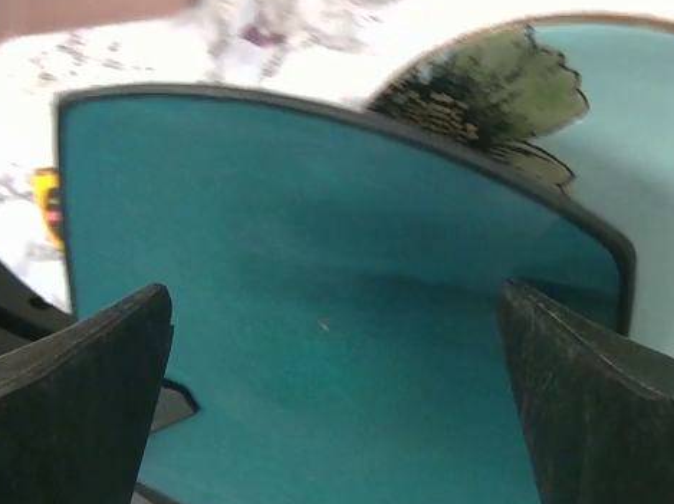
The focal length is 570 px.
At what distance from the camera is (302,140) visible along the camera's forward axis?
5.95 inches

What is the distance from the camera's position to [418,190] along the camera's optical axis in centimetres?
14.6

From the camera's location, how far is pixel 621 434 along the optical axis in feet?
0.258

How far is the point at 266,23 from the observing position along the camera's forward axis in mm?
250

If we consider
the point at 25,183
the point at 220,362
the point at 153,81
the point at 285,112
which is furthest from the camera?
the point at 25,183

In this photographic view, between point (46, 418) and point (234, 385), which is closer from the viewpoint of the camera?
point (46, 418)

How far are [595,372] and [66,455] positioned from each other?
87 mm

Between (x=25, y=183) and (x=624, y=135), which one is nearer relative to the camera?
(x=624, y=135)

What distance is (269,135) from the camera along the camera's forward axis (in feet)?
0.506

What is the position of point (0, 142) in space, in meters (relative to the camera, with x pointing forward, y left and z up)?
(0.439, 0.262, 0.085)

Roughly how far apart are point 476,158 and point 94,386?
3.88 inches

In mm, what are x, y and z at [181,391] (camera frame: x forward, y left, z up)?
(224, 60, -54)

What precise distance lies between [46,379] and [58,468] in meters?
0.016

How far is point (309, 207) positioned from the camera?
0.161 metres

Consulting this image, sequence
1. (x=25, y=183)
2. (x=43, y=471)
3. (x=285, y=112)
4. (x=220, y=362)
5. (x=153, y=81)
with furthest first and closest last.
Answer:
(x=25, y=183)
(x=153, y=81)
(x=220, y=362)
(x=285, y=112)
(x=43, y=471)

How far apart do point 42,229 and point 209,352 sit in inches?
11.72

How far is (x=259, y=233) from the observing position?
0.173 meters

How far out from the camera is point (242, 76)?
0.268 m

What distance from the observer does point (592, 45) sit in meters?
0.149

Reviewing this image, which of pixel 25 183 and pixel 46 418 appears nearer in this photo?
pixel 46 418

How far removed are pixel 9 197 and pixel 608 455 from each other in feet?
1.599

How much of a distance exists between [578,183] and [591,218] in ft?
0.138

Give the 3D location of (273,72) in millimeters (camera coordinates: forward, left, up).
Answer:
(256, 29, 83)
